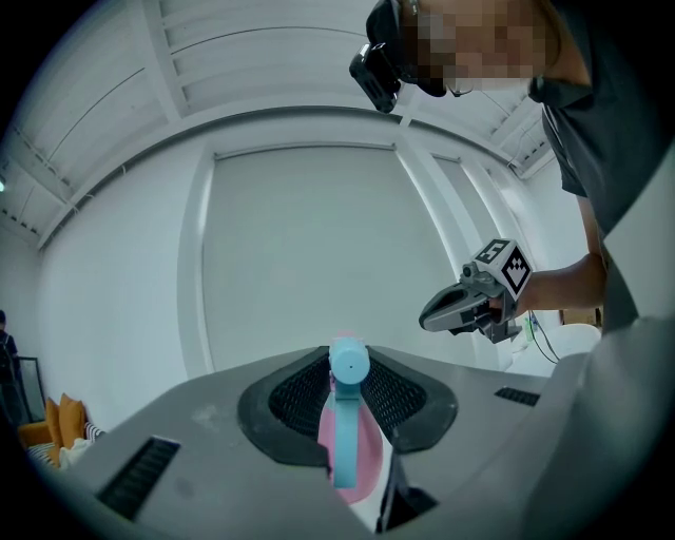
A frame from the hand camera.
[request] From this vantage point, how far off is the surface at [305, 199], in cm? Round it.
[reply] Around 92 centimetres.
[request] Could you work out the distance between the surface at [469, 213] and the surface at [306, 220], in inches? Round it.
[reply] Roughly 58 inches in a straight line.
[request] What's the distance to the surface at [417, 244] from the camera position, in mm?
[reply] The surface at [417, 244] sits about 969 millimetres away.
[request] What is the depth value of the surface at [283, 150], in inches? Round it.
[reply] Around 40 inches.
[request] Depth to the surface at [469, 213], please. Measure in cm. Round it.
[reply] 121 centimetres from the camera.
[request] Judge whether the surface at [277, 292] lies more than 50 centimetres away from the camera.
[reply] yep
